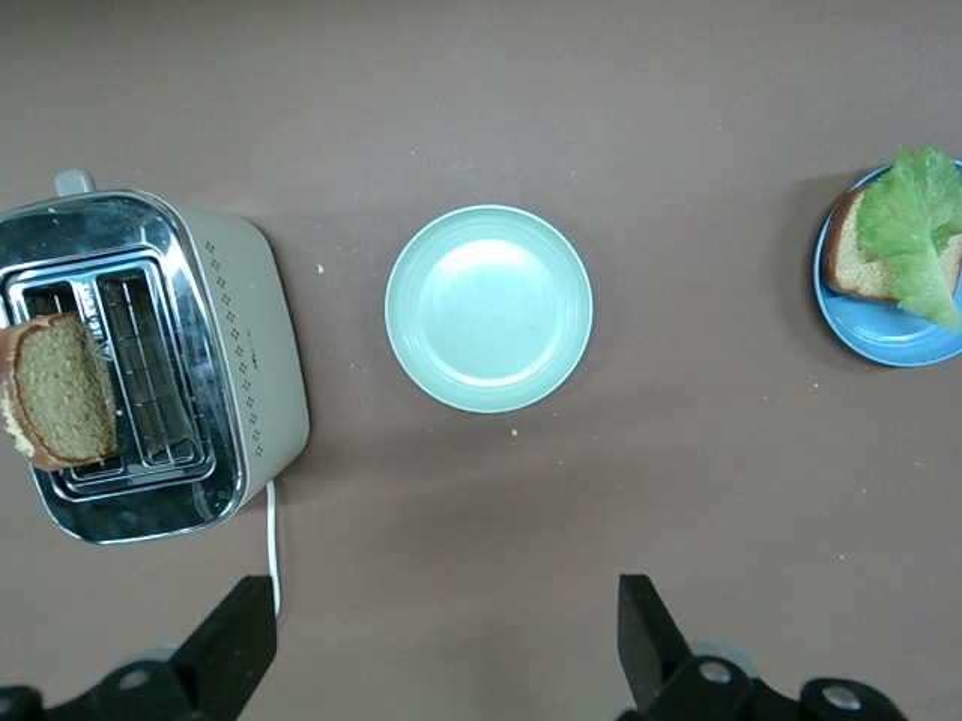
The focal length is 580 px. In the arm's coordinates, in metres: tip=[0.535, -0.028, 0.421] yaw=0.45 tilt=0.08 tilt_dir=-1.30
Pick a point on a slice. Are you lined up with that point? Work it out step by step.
Slice: at (57, 406)
Where the gripper would land: (481, 359)
Gap right in the image ≈ -0.281 m
Gap up in the image ≈ 0.005 m, ignoring height (the point only appears below the landing spot because of the viewpoint)
Image right, in the arm's axes = (cos(yaw), sin(yaw)) = (cos(0.45), sin(0.45)) = (0.900, 0.435)
Image up, in the arm's axes = (-sin(yaw), cos(yaw)) = (-0.435, 0.900)
Move = gap right · image right + gap up · image up = -0.281 · (0.900, 0.435) + 0.005 · (-0.435, 0.900) = (-0.255, -0.118) m
Target = tip + move = (0.535, -0.028) + (-0.255, -0.118) = (0.280, -0.146) m
Distance to move = √((-0.255)² + (-0.118)²) = 0.281 m
Lined up (within 0.02 m)? 0.281 ≥ 0.02, so no
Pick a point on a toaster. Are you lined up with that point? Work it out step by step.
Toaster: at (172, 284)
Where the gripper would land: (481, 359)
Gap right in the image ≈ -0.207 m
Gap up in the image ≈ 0.083 m
Image right, in the arm's axes = (cos(yaw), sin(yaw)) = (cos(0.45), sin(0.45)) = (0.900, 0.435)
Image up, in the arm's axes = (-sin(yaw), cos(yaw)) = (-0.435, 0.900)
Move = gap right · image right + gap up · image up = -0.207 · (0.900, 0.435) + 0.083 · (-0.435, 0.900) = (-0.222, -0.015) m
Target = tip + move = (0.535, -0.028) + (-0.222, -0.015) = (0.313, -0.043) m
Distance to move = √((-0.222)² + (-0.015)²) = 0.223 m
Lined up (within 0.02 m)? 0.223 ≥ 0.02, so no
